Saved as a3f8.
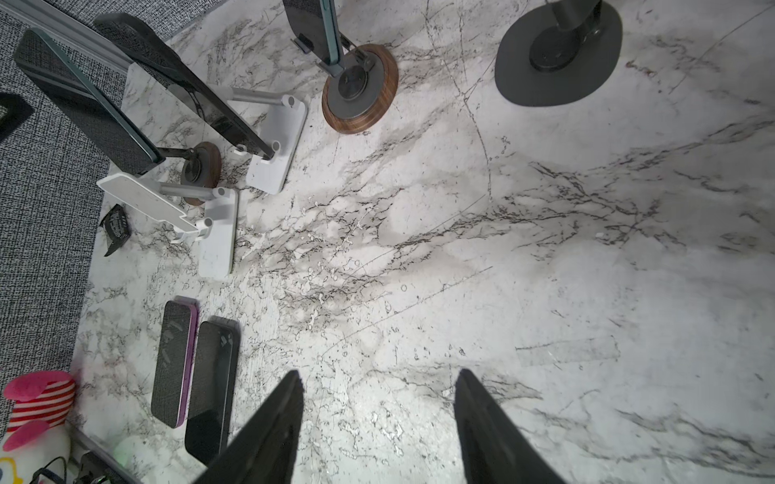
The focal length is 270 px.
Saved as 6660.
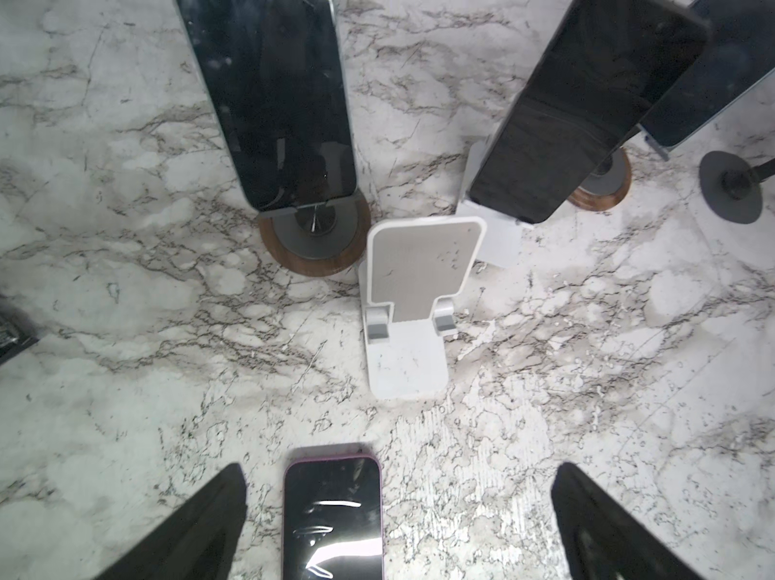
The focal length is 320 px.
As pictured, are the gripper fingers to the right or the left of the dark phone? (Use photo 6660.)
left
